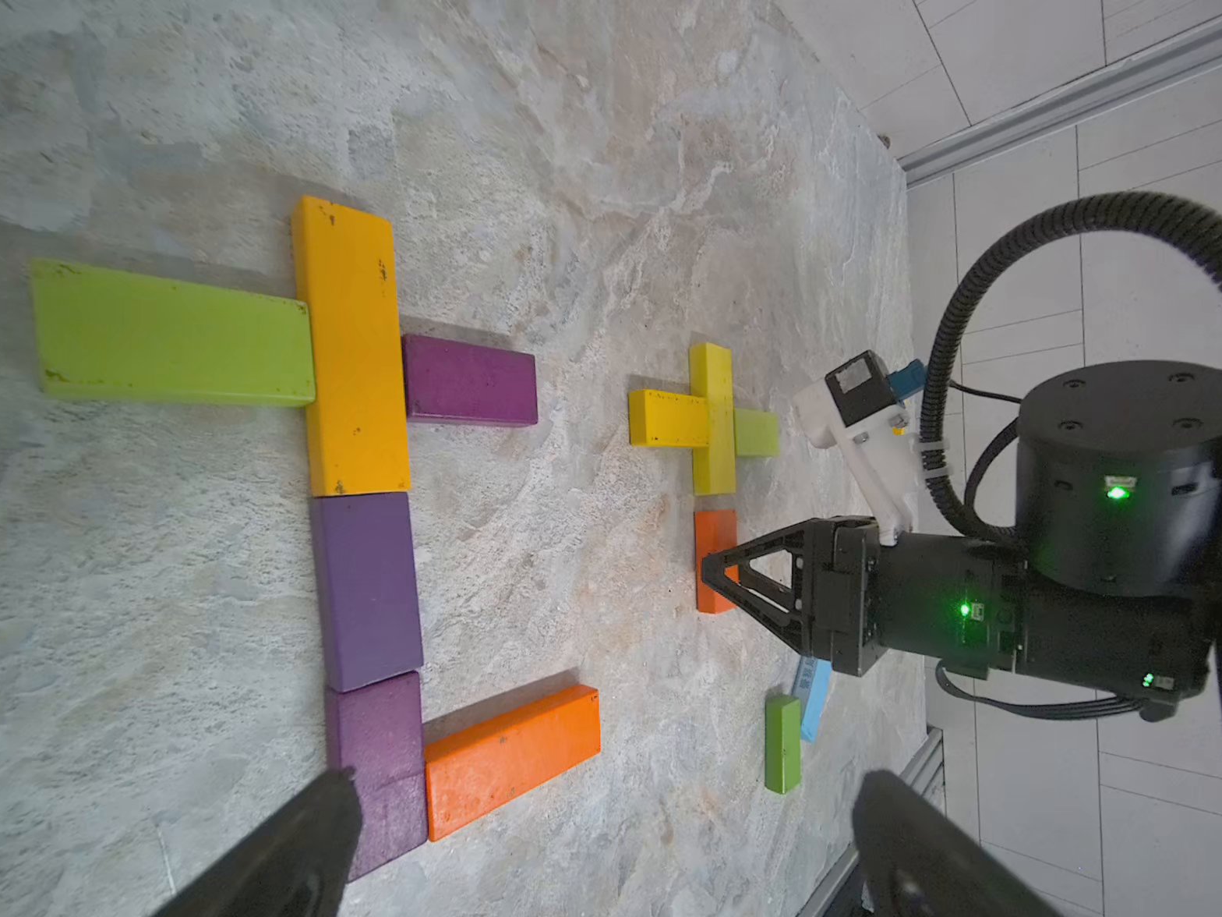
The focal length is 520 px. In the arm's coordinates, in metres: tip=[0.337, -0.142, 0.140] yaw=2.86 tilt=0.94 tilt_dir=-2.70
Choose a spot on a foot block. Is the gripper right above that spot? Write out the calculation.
Foot block: at (362, 528)
Where the gripper would land: (365, 679)
Gap right in the image ≈ -0.003 m
Gap up in the image ≈ 0.047 m
Image right, in the arm's axes = (cos(yaw), sin(yaw)) = (cos(2.86), sin(2.86)) = (-0.961, 0.278)
Image up, in the arm's axes = (-sin(yaw), cos(yaw)) = (-0.278, -0.961)
Move = gap right × image right + gap up × image up = -0.003 × (-0.961, 0.278) + 0.047 × (-0.278, -0.961) = (-0.010, -0.046) m
New position = tip + move = (0.337, -0.142) + (-0.010, -0.046) = (0.327, -0.188) m
Length of the move = √((-0.010)² + (-0.046)²) = 0.047 m
Lined up (within 0.02 m)? 0.047 ≥ 0.02, so no
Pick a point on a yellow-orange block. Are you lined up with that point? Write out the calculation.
Yellow-orange block: at (342, 238)
Where the gripper would land: (365, 679)
Gap right in the image ≈ -0.015 m
Gap up in the image ≈ 0.135 m
Image right, in the arm's axes = (cos(yaw), sin(yaw)) = (cos(2.86), sin(2.86)) = (-0.961, 0.278)
Image up, in the arm's axes = (-sin(yaw), cos(yaw)) = (-0.278, -0.961)
Move = gap right × image right + gap up × image up = -0.015 × (-0.961, 0.278) + 0.135 × (-0.278, -0.961) = (-0.023, -0.134) m
New position = tip + move = (0.337, -0.142) + (-0.023, -0.134) = (0.314, -0.276) m
Length of the move = √((-0.023)² + (-0.134)²) = 0.136 m
Lined up (within 0.02 m)? 0.136 ≥ 0.02, so no
